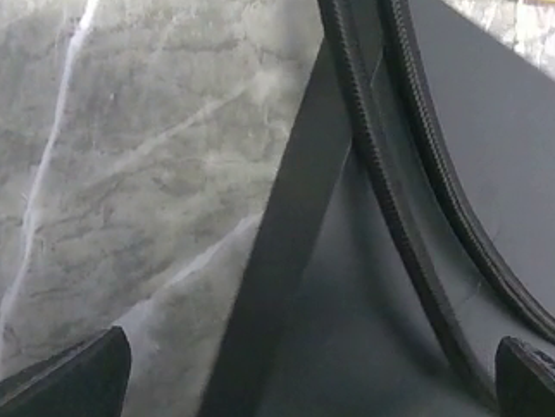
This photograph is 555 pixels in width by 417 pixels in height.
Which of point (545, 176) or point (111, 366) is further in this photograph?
point (545, 176)

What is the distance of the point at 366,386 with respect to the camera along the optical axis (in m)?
0.161

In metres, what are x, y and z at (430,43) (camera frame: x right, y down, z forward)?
(0.035, -0.037, 0.155)

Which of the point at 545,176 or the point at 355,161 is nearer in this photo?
the point at 355,161

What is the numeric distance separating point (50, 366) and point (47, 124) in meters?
0.049

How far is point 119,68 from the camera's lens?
0.146 meters

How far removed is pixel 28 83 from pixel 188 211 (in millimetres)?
43

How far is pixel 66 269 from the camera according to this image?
0.482 ft

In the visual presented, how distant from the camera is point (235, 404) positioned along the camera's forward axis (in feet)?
0.512

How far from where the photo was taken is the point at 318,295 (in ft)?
0.496

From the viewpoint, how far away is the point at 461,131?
0.162m

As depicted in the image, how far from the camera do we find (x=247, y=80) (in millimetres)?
160

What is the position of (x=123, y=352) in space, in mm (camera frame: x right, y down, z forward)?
(-34, 32, 150)

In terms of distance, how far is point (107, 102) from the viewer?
14.6 cm

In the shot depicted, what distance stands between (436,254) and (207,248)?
2.19 inches

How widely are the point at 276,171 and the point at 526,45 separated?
9.1 cm

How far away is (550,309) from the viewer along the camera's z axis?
190 millimetres

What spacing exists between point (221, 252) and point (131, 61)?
48mm

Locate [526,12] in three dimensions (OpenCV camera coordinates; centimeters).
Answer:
(7.3, -5.7, 19.8)

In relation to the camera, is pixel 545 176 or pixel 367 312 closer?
pixel 367 312

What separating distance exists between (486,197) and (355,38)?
5.5cm
